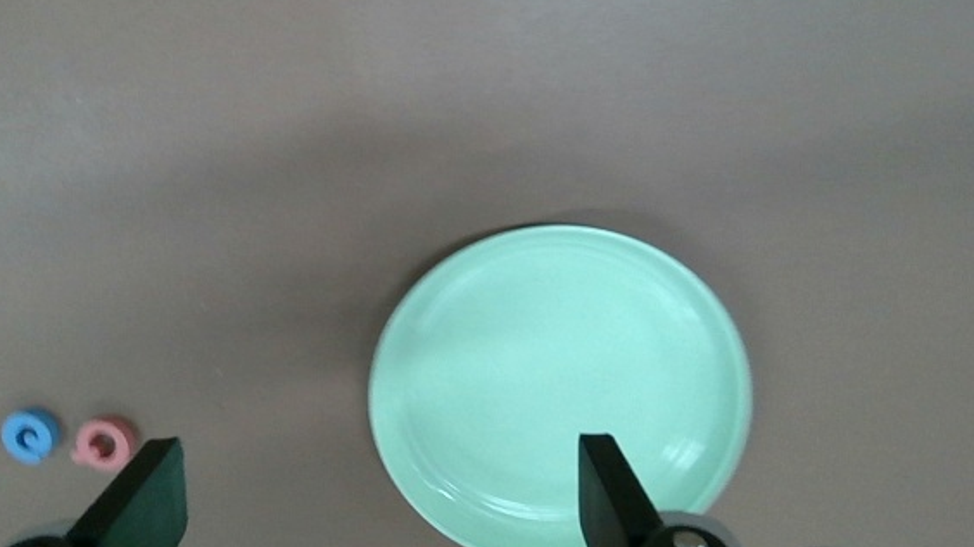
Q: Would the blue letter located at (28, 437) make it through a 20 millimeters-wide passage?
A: no
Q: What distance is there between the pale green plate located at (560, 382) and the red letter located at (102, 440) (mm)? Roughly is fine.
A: Close to 280 millimeters.
